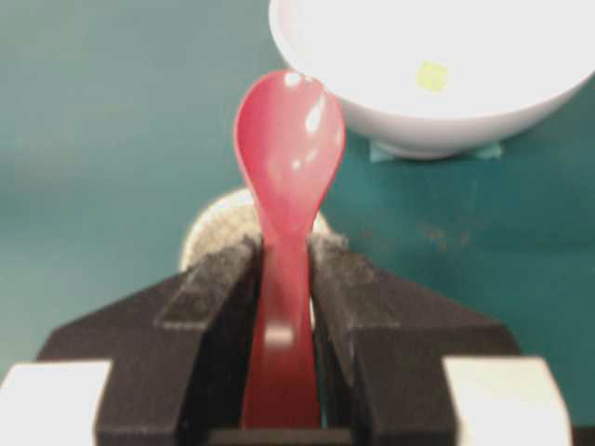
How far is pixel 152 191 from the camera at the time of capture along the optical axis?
307mm

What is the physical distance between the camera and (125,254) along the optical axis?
0.933 feet

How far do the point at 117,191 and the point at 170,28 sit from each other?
14.3cm

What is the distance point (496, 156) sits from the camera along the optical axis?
1.001ft

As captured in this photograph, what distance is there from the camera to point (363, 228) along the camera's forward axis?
0.932 feet

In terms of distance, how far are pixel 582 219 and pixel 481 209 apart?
0.045 metres

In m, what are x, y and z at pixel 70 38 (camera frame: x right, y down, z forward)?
(-0.146, -0.126, 0.395)

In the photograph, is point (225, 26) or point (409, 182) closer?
point (409, 182)

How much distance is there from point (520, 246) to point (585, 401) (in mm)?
73

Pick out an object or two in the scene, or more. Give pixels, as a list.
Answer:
- glossy red-pink soup spoon (288,148)

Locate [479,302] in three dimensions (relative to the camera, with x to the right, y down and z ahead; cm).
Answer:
(7.9, 3.0, 25.7)

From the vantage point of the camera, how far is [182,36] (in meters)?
0.388

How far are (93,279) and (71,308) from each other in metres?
0.016

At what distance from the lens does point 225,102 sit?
345 mm

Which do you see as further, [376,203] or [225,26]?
[225,26]

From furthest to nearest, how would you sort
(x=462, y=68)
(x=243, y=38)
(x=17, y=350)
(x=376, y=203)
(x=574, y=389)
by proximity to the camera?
(x=243, y=38) → (x=462, y=68) → (x=376, y=203) → (x=17, y=350) → (x=574, y=389)

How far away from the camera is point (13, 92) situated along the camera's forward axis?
1.192ft

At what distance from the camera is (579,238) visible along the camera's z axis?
272 mm
